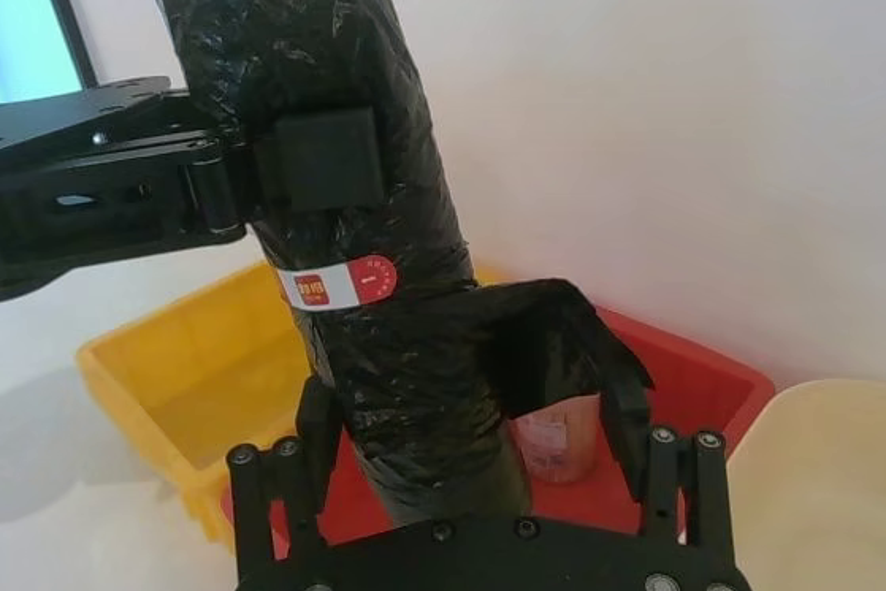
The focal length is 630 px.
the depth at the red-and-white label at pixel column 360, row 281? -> around 13.6 cm
